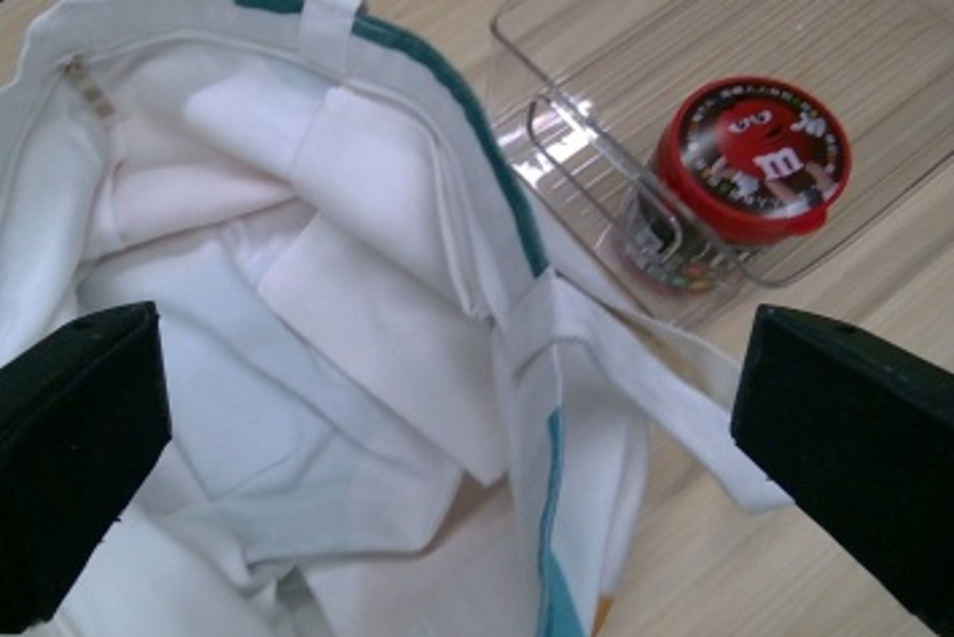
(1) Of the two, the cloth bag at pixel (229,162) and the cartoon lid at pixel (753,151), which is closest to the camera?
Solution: The cartoon lid.
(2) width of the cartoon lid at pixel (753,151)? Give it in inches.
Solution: 2.6 in.
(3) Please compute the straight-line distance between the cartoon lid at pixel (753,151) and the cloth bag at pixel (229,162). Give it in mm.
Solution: 227 mm.
